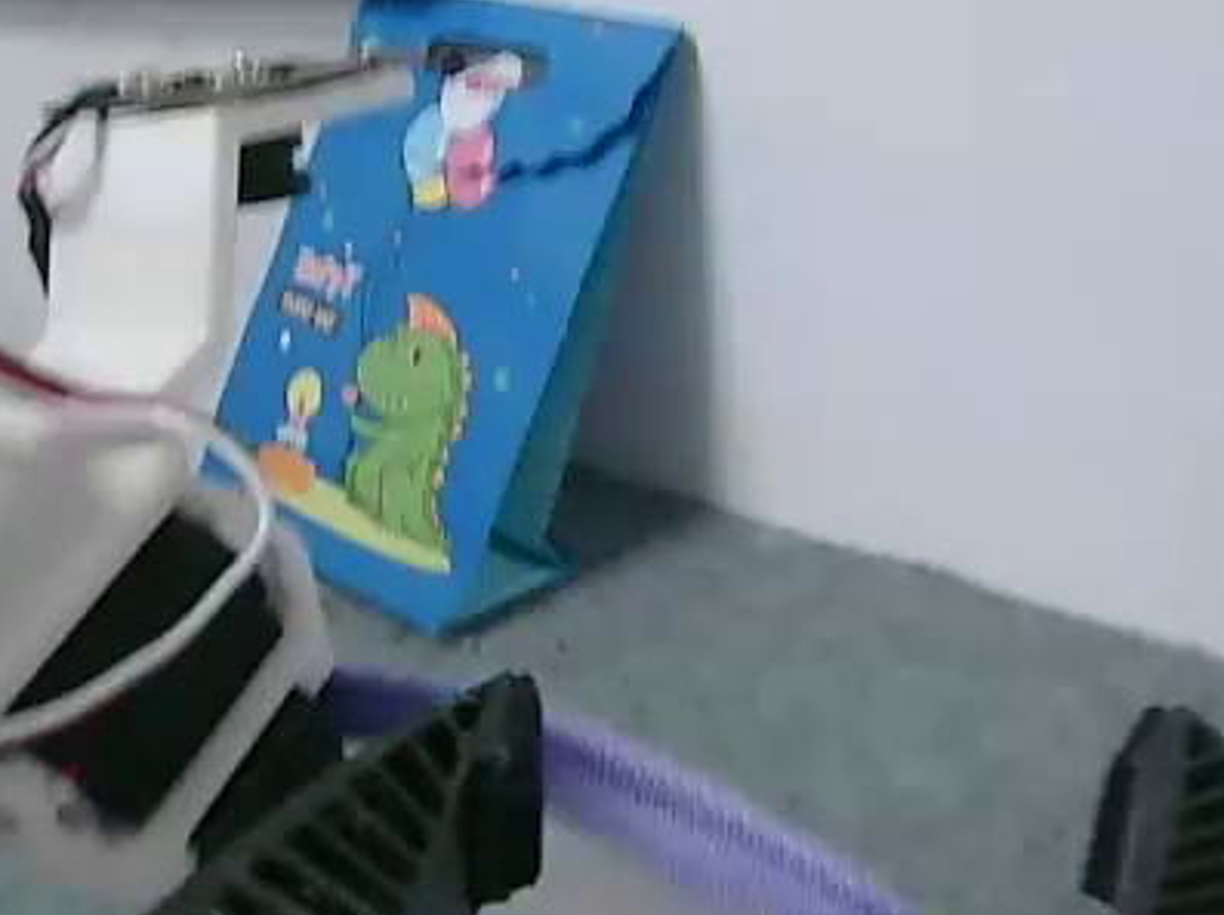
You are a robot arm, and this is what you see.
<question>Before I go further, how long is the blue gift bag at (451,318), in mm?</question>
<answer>254</answer>
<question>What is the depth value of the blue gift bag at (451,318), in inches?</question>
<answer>22.7</answer>
